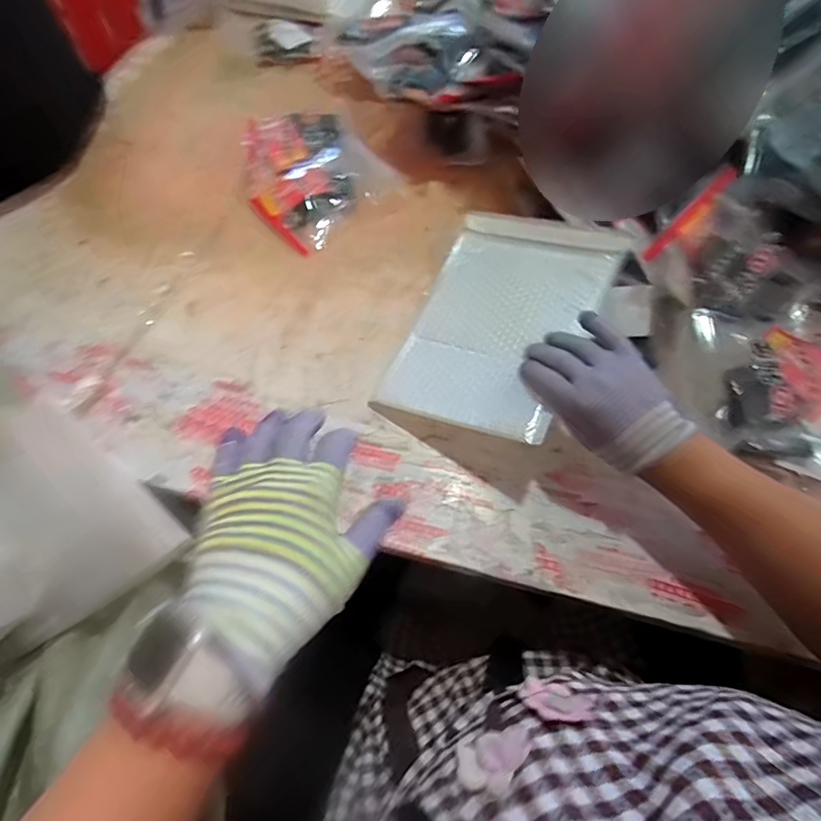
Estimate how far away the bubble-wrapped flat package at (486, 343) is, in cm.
53.7
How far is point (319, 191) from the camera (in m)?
0.69
